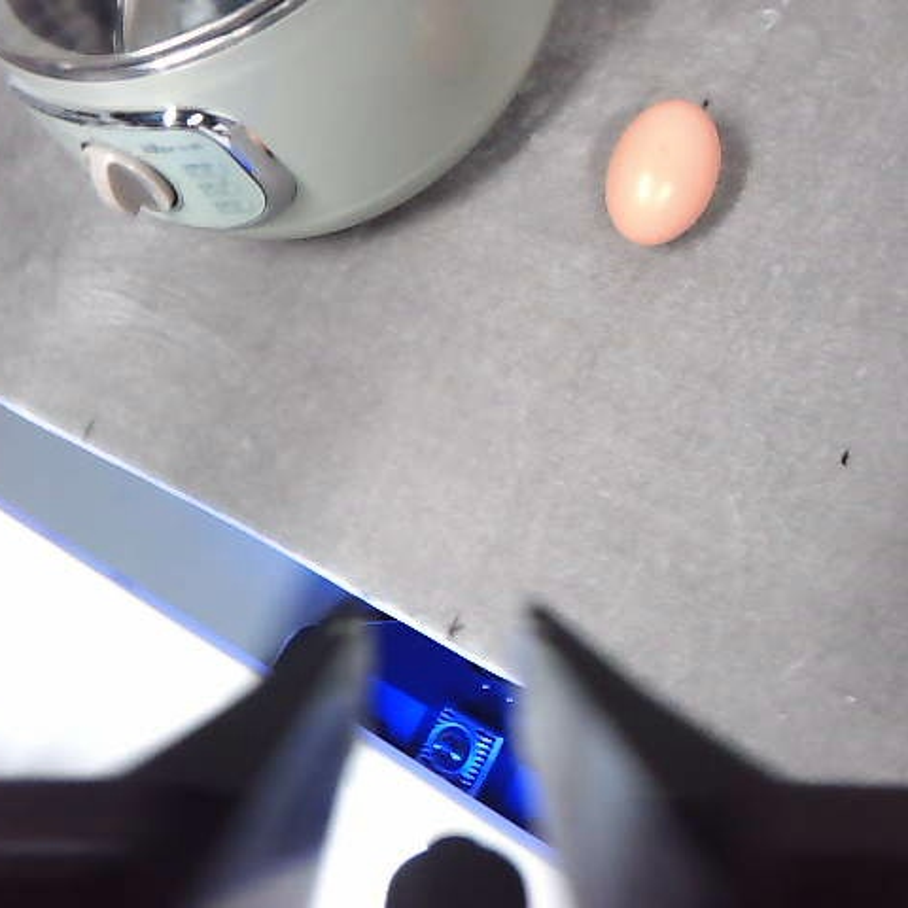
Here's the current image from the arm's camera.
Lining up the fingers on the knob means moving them thirteen centimetres left and five centimetres up.
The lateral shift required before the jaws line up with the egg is nine centimetres right.
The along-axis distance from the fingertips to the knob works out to twenty-four centimetres.
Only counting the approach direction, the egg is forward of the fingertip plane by twenty-three centimetres.
